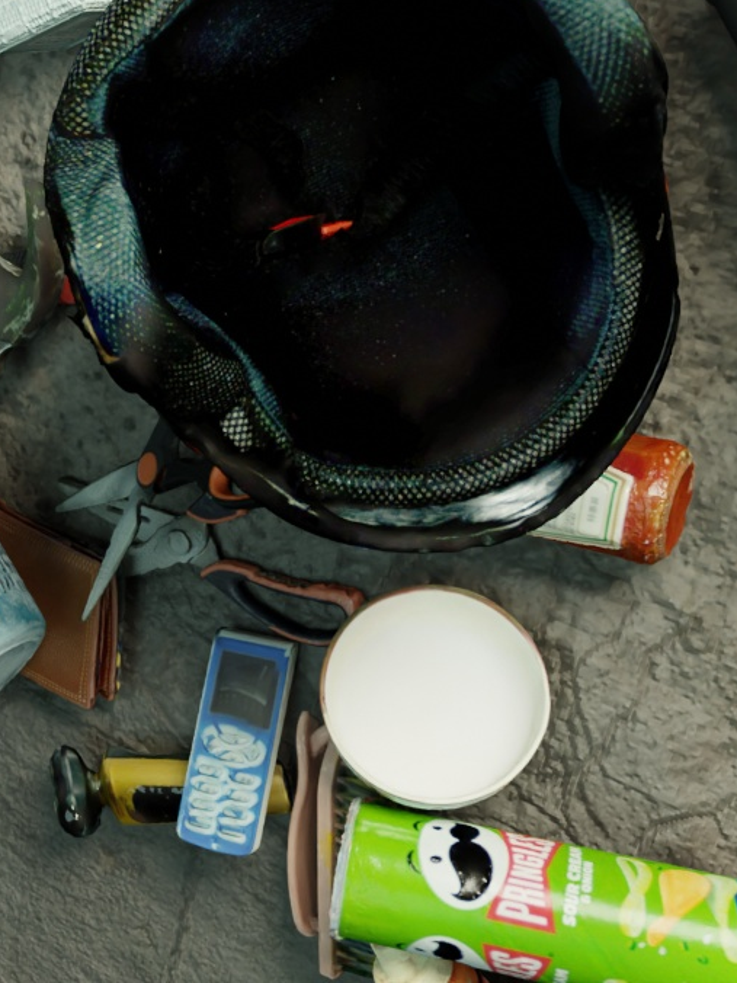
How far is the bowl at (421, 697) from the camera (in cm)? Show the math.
Edges: (319, 697), (552, 697)
True size across the view ≈ 12.0 cm
Apparent size = 552 − 319 = 233 px
Focal length ≈ 1330 px
Distance from the camera = focal length × true size ÷ apparent size = 1330 × 12.0 ÷ 233 = 68.5 cm
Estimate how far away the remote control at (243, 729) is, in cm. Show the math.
Edges: (258, 635), (214, 851)
True size across the view ≈ 12.7 cm
Apparent size = √((258 − 214)² + (851 − 635)²) = 220 px
Distance from the camera = focal length × true size ÷ apparent size = 1330 × 12.7 ÷ 220 = 76.8 cm
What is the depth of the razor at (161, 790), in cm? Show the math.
Edges: (55, 790), (288, 792)
True size across the view ≈ 14.3 cm
Apparent size = √((288 − 55)² + (792 − 790)²) = 233 px
Distance from the camera = focal length × true size ÷ apparent size = 1330 × 14.3 ÷ 233 = 81.6 cm
